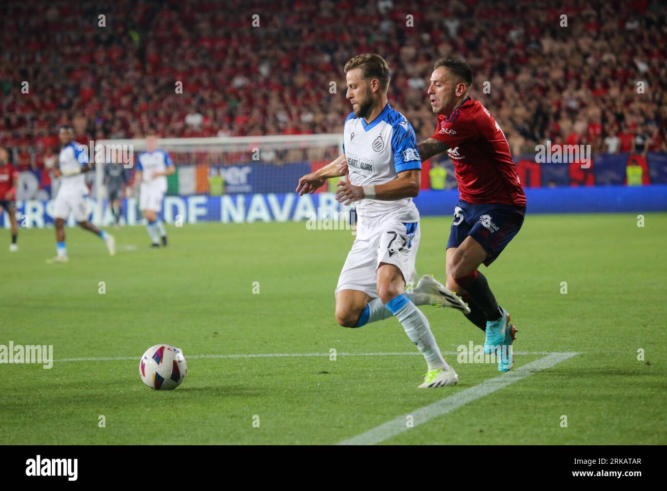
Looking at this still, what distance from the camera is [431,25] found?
33.5 meters

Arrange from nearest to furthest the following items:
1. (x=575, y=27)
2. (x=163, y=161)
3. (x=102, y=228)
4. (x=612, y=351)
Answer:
(x=612, y=351), (x=163, y=161), (x=102, y=228), (x=575, y=27)

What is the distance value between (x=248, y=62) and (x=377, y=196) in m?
29.9

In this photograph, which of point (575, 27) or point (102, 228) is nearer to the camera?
point (102, 228)

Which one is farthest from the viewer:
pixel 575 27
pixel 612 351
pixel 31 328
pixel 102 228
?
pixel 575 27

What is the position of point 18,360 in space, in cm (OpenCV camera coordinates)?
(-263, 96, 758)

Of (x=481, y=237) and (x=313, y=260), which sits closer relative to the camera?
(x=481, y=237)

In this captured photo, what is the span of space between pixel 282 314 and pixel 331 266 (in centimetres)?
483

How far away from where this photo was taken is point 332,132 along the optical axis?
3044 centimetres

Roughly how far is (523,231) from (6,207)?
37.8 feet

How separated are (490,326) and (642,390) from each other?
127cm

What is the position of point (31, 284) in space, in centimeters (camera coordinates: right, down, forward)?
(-443, 58, 1334)

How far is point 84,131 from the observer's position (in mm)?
32250

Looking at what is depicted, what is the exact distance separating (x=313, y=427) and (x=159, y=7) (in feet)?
114

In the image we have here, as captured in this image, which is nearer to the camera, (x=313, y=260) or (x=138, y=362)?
(x=138, y=362)

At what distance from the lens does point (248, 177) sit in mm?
26297

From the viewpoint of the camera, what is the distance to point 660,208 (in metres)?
23.8

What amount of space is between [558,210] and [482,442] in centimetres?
2121

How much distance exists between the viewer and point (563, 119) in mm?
27984

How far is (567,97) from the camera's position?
28938mm

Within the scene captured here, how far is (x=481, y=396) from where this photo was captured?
561 centimetres

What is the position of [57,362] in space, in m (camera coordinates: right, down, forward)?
(-2.26, 0.96, 7.44)

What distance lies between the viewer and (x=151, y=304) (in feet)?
36.1
